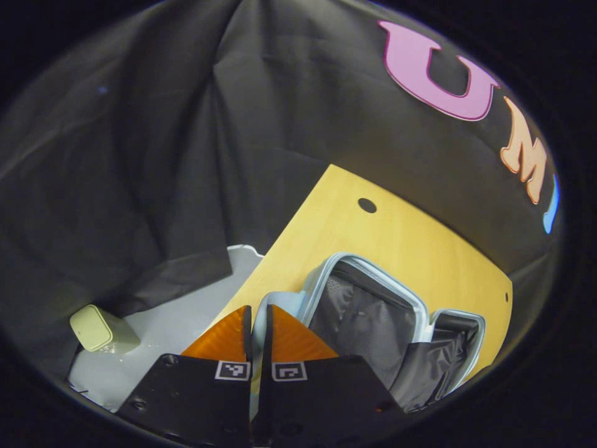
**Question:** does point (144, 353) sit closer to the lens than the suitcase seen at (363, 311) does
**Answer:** no

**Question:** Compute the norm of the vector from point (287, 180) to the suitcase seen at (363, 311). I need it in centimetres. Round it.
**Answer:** ~53 cm

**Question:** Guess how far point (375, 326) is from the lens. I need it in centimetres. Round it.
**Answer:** ~24 cm

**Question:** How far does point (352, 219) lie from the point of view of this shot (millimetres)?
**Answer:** ~435 mm

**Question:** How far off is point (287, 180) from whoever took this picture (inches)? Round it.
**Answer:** ~26 in

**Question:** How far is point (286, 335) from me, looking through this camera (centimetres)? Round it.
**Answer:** ~10 cm

